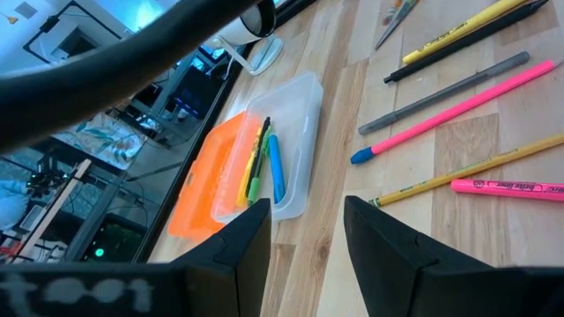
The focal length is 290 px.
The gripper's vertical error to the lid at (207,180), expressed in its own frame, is 0.149 metres down.
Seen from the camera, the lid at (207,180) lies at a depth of 0.509 metres.
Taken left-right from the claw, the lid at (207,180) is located 0.148 metres to the left.
